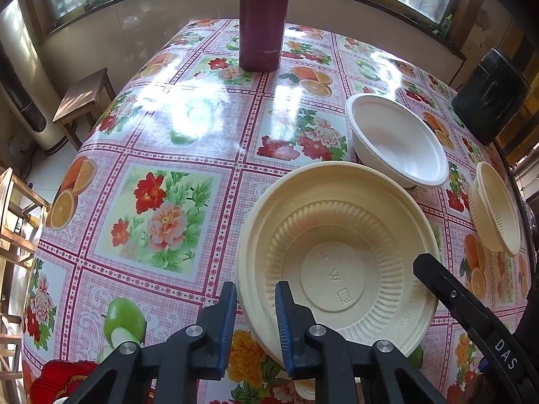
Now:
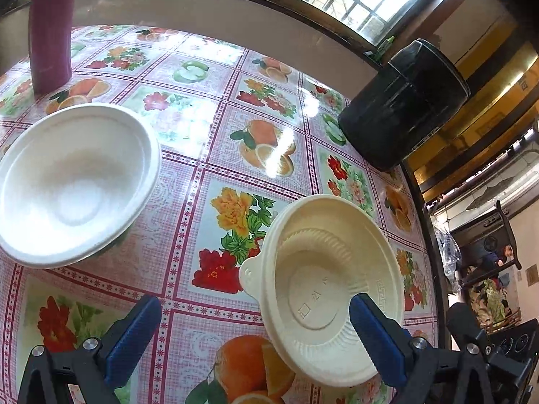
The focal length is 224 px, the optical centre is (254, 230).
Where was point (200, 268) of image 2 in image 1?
[447, 199]
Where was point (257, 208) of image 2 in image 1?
[452, 169]
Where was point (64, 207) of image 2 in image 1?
hidden
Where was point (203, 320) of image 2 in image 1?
[456, 226]
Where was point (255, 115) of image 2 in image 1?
[421, 109]
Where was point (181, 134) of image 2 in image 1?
hidden
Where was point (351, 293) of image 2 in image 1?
[493, 219]
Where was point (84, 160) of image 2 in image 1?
[377, 133]
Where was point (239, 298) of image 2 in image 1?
[463, 216]
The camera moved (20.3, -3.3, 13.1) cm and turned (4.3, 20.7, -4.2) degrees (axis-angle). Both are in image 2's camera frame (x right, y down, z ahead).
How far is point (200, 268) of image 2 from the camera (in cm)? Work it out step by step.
In image 1: (447, 199)
Lens distortion: too large to triangulate
Depth by eye ≈ 15.5 cm
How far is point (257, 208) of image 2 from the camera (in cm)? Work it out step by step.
In image 1: (452, 169)
Lens distortion: too large to triangulate
Depth by eye ≈ 19.8 cm
